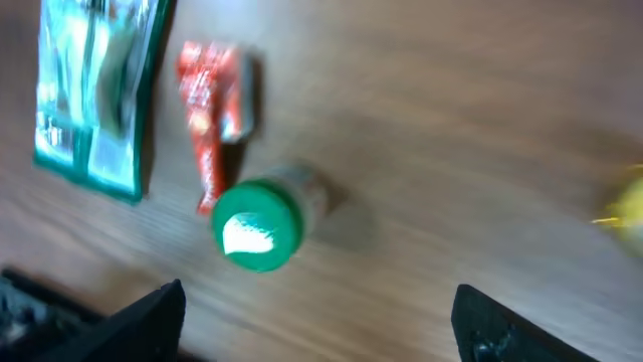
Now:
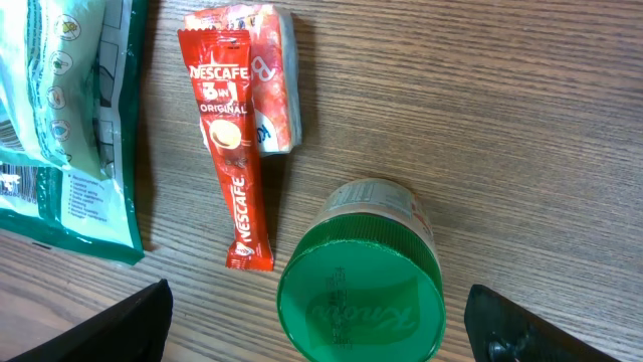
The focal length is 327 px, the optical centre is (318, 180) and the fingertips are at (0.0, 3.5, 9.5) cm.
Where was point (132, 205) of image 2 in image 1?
[137, 162]
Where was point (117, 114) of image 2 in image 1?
[134, 100]
